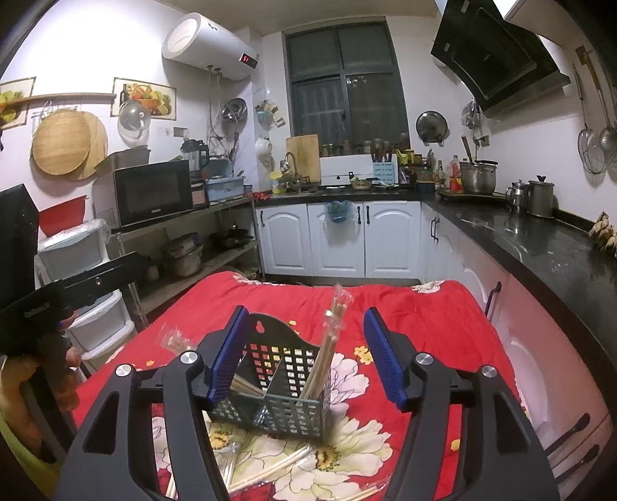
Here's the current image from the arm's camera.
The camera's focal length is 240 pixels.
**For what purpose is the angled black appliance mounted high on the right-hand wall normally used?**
Extracting cooking smoke and fumes.

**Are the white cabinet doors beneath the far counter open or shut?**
The white cabinet doors beneath the far counter are shut.

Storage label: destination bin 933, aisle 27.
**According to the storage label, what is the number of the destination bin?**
The destination bin is number 933.

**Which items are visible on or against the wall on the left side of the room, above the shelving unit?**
Two framed fruit pictures, round wooden boards, a metal lid and a white water heater are visible there.

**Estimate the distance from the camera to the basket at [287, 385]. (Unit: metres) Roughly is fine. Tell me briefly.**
About 0.3 m from the camera.

